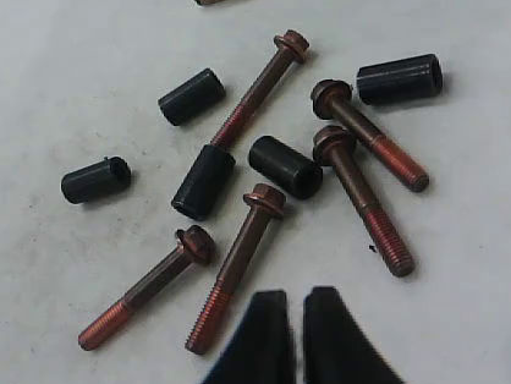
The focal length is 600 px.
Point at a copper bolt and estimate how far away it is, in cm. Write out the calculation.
Position in the image: (194, 246)
Edge pixels: (84, 329), (208, 235)
Size in pixels = √((208 − 84)² + (329 − 235)²) = 156 px
Physical size ≈ 7.1 cm
Depth = focal length × physical size / size in pixels = 600 × 7.1 / 156 = 27.3 cm
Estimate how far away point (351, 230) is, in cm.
23.8
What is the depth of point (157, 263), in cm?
28.3
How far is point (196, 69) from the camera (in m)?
0.355
